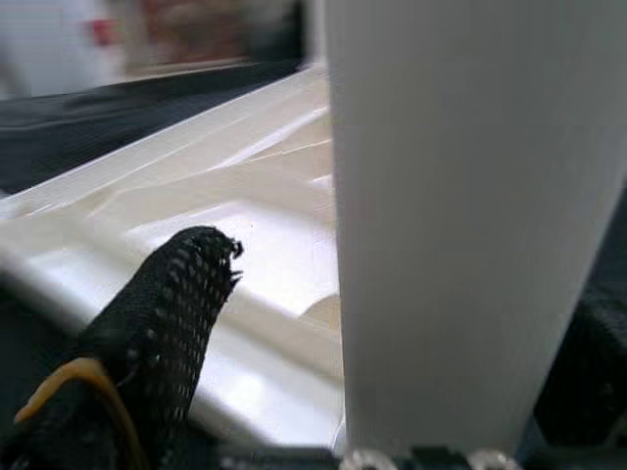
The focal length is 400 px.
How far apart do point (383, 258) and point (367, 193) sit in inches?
0.42

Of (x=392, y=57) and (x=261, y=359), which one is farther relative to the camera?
(x=261, y=359)

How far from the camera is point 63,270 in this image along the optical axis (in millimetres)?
239

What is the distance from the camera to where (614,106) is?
0.160ft

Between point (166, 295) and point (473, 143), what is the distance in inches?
2.11

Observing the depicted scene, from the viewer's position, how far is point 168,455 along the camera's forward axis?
2.52 inches

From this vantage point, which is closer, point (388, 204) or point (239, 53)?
point (388, 204)

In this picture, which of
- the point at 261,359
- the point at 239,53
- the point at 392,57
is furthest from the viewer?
the point at 239,53

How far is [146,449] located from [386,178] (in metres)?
0.056

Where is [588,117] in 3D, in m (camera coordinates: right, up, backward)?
(0.035, 0.014, -0.049)

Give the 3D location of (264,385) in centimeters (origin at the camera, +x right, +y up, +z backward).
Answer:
(-2.0, -6.4, -16.3)

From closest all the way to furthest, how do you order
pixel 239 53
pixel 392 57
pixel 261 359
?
pixel 392 57, pixel 261 359, pixel 239 53

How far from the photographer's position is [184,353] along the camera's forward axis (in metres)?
0.070

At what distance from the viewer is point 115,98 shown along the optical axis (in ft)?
2.485

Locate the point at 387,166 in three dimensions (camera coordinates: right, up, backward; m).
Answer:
(0.011, 0.010, -0.059)

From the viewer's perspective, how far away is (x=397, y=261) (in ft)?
0.204

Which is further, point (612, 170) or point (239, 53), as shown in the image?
point (239, 53)

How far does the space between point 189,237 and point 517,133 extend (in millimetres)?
65

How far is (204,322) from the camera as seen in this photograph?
0.080 meters

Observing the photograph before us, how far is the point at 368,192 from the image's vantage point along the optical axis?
2.47 inches

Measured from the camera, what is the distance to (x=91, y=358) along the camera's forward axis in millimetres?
56

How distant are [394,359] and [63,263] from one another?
0.245 m
